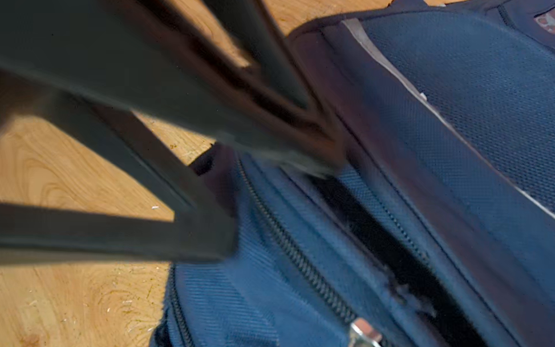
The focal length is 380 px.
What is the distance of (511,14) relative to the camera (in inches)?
9.20

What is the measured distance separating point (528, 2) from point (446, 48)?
12.6 centimetres

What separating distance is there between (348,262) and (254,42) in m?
0.054

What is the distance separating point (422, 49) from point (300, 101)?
12.0 cm

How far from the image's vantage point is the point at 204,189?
0.125 meters

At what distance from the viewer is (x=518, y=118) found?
152 mm

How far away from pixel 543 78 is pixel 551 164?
0.057 m

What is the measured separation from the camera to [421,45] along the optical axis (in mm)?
183

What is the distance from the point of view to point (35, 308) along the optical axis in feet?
1.006

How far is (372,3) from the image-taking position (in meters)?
0.448

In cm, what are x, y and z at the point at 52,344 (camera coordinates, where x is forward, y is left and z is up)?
(28.6, 13.9, -10.3)

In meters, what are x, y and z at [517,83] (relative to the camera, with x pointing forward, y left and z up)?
(0.166, -0.116, 0.042)

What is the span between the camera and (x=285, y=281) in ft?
0.361

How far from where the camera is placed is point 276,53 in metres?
0.089

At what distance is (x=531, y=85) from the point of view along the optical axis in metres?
0.164

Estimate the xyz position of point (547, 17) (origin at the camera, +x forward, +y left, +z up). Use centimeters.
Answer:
(23.7, -19.0, 10.5)

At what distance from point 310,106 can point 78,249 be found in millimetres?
61
